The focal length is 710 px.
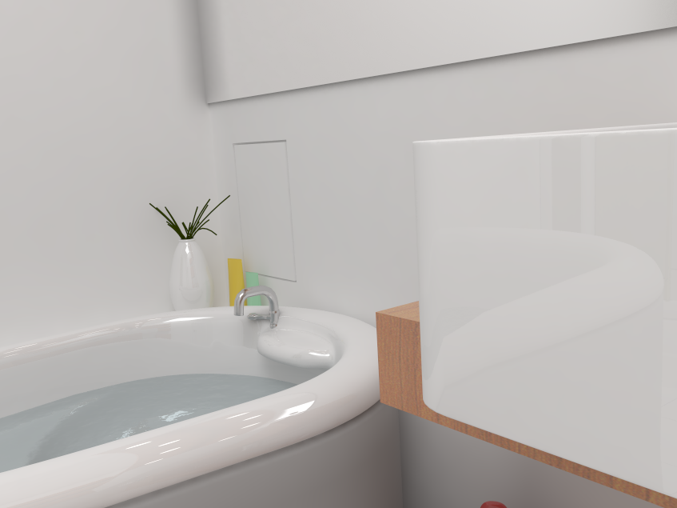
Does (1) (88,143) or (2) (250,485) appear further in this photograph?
(1) (88,143)

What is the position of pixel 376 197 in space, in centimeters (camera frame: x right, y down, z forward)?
(7, -11, 142)

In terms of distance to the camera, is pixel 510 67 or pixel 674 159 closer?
pixel 674 159

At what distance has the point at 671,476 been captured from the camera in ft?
1.39

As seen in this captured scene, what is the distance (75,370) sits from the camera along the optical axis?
146 centimetres

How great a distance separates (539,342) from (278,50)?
1.25 m

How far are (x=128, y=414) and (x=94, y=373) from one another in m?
0.19

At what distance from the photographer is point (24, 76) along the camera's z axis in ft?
5.20

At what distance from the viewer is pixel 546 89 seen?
108cm

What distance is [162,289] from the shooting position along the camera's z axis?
1.84 metres

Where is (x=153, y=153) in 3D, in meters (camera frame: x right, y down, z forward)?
(-0.47, -0.25, 1.79)

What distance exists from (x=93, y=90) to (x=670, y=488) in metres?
1.57

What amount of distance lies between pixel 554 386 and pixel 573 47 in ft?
2.32

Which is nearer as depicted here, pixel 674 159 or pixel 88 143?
pixel 674 159

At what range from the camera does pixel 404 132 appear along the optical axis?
1329 mm

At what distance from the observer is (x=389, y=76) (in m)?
1.34

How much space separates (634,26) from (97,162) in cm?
123

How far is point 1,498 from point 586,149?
28.5 inches

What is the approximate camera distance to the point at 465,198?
0.52m

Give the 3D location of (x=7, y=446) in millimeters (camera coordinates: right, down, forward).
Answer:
(-588, 341, 1244)

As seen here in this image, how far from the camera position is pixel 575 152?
442mm

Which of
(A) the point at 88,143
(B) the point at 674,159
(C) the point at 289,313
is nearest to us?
(B) the point at 674,159

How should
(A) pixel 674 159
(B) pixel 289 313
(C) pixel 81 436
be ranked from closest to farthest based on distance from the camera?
(A) pixel 674 159 < (C) pixel 81 436 < (B) pixel 289 313
